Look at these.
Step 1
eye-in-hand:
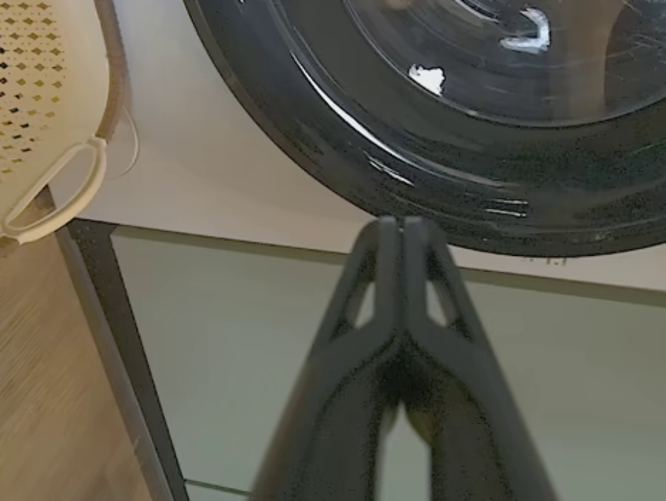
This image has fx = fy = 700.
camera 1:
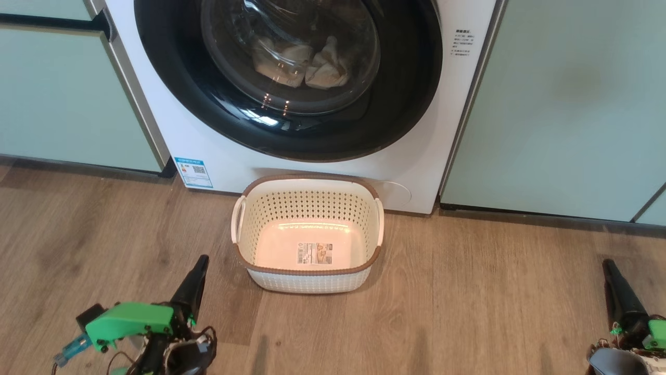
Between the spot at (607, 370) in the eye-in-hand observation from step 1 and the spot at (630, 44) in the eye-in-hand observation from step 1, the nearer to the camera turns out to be the spot at (630, 44) in the eye-in-hand observation from step 1.
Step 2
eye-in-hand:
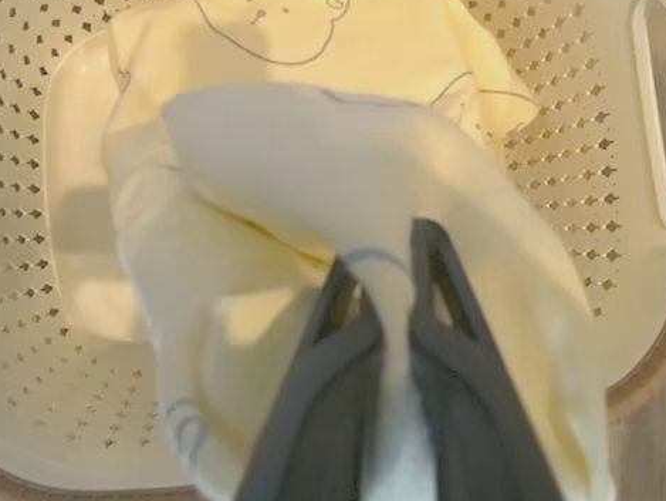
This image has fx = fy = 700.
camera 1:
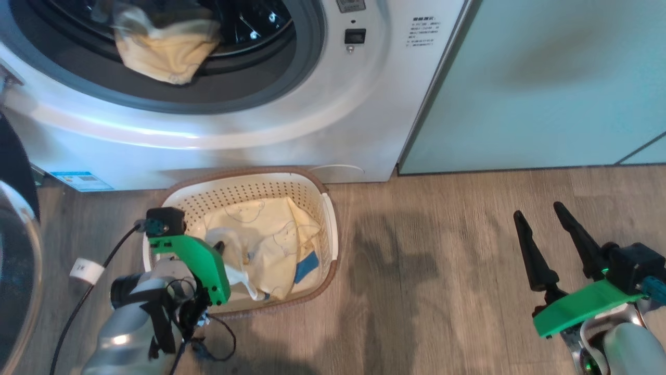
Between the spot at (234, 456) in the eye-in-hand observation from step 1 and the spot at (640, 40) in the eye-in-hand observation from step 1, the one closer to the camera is the spot at (640, 40) in the eye-in-hand observation from step 1.
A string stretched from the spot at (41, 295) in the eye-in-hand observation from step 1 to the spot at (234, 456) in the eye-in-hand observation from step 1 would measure 28.2 cm.
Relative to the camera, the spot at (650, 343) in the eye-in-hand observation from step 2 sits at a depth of 25.8 cm.
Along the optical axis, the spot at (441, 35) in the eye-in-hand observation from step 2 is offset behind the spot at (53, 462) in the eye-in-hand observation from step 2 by 9.6 cm.
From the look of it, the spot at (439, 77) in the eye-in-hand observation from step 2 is 35.5 cm from the camera.
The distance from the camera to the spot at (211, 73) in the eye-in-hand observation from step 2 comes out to 35.7 cm.
